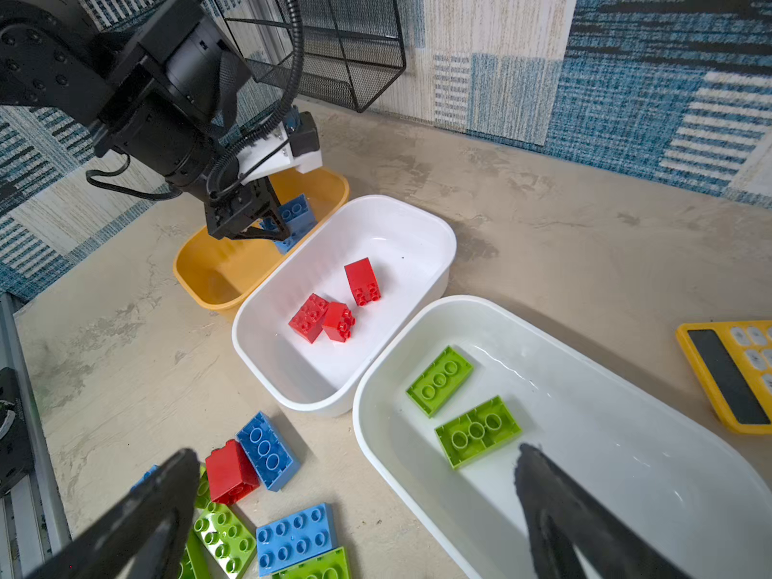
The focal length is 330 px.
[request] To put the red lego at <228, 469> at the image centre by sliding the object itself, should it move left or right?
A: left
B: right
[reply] B: right
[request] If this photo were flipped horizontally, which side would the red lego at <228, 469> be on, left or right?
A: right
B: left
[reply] A: right
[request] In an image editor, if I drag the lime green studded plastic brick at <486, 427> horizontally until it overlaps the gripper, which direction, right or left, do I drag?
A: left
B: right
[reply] A: left
